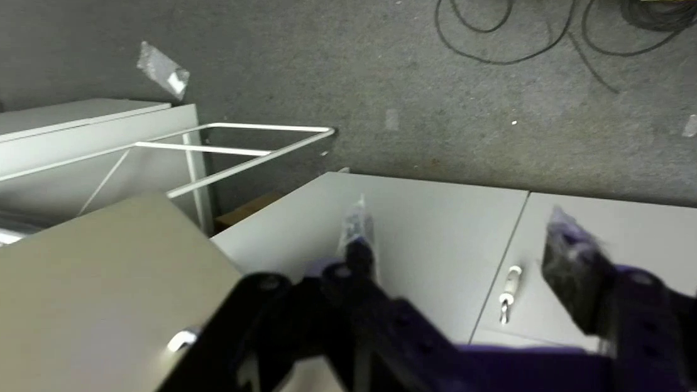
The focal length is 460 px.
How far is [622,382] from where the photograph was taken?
74mm

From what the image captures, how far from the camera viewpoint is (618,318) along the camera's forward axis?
95 mm

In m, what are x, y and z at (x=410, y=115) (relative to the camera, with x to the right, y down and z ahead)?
(0.188, -0.242, 1.387)

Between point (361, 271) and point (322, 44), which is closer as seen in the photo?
point (361, 271)

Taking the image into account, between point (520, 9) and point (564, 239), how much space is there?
1191mm

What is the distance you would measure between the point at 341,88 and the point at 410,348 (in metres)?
1.432

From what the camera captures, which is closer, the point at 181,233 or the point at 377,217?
the point at 181,233

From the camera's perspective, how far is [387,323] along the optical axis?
9.3 cm

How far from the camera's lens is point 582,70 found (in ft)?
3.751

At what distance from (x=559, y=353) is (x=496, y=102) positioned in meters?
1.257

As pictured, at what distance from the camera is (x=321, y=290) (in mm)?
121

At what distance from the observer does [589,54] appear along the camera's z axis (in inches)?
44.39

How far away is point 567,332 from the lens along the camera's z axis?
71.0 cm

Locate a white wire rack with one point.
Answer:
(244, 156)

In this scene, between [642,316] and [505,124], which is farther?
[505,124]

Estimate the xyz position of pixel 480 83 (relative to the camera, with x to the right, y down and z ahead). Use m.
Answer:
(0.365, -0.310, 1.267)

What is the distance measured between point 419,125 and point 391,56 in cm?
21.9

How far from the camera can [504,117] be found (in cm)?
126.2
